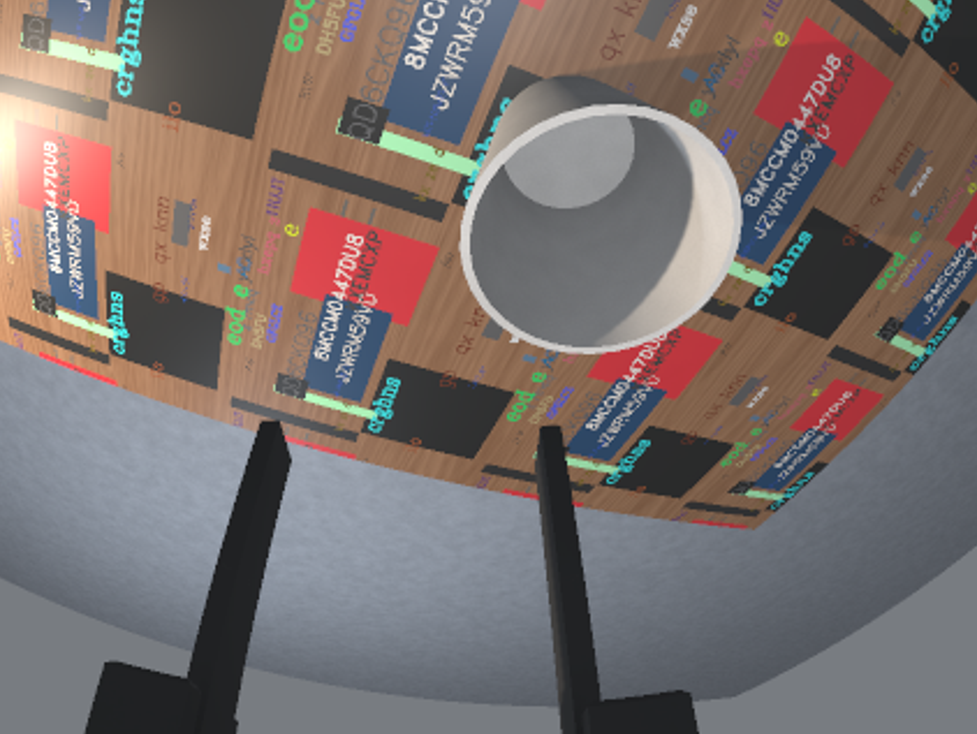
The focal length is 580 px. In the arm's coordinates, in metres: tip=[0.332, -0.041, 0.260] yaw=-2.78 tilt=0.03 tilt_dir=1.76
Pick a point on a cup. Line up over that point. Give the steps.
Cup: pixel (596, 218)
Going straight down, the gripper lands at: (441, 137)
Error right in the image ≈ 0.068 m
Error up in the image ≈ -0.030 m
Image right, in the arm's axes = (cos(yaw), sin(yaw)) = (cos(-2.78), sin(-2.78)) = (-0.935, -0.354)
Image up, in the arm's axes = (-sin(yaw), cos(yaw)) = (0.354, -0.935)
Move = error right · image right + error up · image up = 0.068 · (-0.935, -0.354) + (-0.030) · (0.354, -0.935) = (-0.074, 0.004) m
Goal = tip + move = (0.332, -0.041) + (-0.074, 0.004) = (0.258, -0.037) m
Length of the move = √((-0.074)² + 0.004²) = 0.074 m
Lined up already (within 0.02 m)? 0.074 ≥ 0.02, so no
